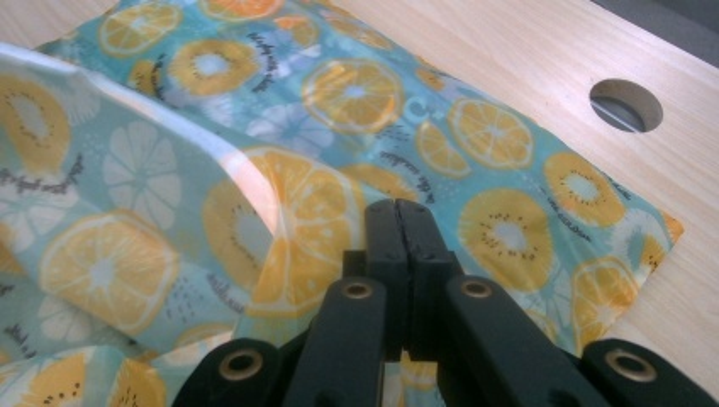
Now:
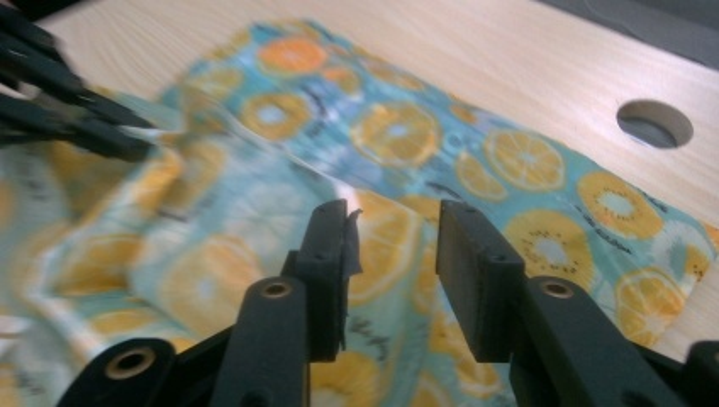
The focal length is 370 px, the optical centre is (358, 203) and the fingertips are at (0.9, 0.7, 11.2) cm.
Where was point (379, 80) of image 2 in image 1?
[339, 34]
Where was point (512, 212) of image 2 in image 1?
[474, 191]
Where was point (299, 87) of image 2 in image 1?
[246, 34]
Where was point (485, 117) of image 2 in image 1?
[453, 85]
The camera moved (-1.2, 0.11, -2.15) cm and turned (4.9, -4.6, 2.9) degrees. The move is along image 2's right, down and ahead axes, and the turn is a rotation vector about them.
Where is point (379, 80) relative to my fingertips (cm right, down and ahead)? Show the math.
Match in image 1: (339, 34)
Lens distortion: small
Corrected for the turn = (339, 34) rotated by (-4.9, 4.6, -2.9) degrees = (361, 72)
Disparity in x = 361 - 379 = -18 px
Pixels from centre = 361 - 358 = 3 px
Depth = (focal length * move right - pixels from centre * move ahead) / disparity = (370 * (-1.2) - 3 * (-2.15)) / (-18) = (-444 - (-6.45)) / (-18) = -437.55 / (-18) = 24.3 cm
Right of the camera = (x - centre x) * depth / focal length = (379 - 358) * 24.3 / 370 = 1.4 cm
Down from the camera = (y - centre y) * depth / focal length = (80 - 203) * 24.3 / 370 = -8.1 cm
Offset = (right, down, depth) - fingertips = (1.4, -8.1, 24.3) - (0.9, 0.7, 11.2) = (0.5, -8.8, 13.1) cm
Between the fingers? no
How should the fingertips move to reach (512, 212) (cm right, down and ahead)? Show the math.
Match in image 1: (474, 191)
Lens distortion: small
Corrected for the turn = (474, 191) rotated by (-4.9, 4.6, -2.9) degrees = (508, 216)
Disparity in x = 508 - 512 = -4 px, too small to triangulate
Depth: about 19.0 cm
Right of the camera = (x - centre x) * depth / focal length = (512 - 358) * 19.0 / 370 = 7.9 cm
Down from the camera = (y - centre y) * depth / focal length = (212 - 203) * 19.0 / 370 = 0.5 cm
Offset = (right, down, depth) - fingertips = (7.9, 0.5, 19.0) - (0.9, 0.7, 11.2) = (7.0, -0.2, 7.8) cm
Between the fingers? no
